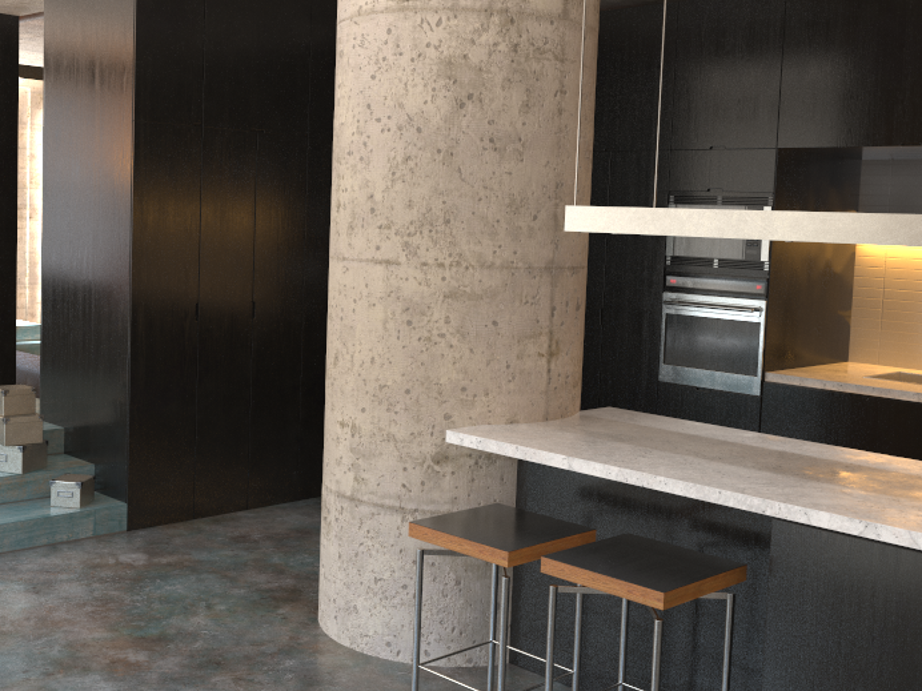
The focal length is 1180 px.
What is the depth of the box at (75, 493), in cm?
623.8
